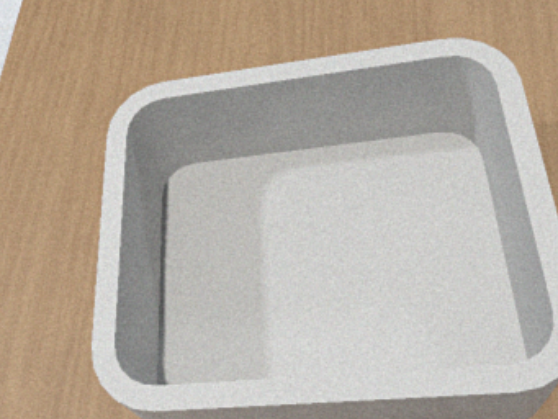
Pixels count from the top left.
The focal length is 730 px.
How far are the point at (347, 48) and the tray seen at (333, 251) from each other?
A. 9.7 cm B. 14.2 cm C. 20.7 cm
A
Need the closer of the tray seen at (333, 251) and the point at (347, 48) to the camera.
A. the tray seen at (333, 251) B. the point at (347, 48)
A
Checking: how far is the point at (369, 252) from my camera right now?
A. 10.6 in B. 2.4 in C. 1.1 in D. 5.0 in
A
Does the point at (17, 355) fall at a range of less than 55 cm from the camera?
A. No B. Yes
B
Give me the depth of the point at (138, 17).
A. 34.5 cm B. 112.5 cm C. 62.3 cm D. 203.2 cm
A
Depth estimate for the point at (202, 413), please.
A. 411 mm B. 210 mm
B
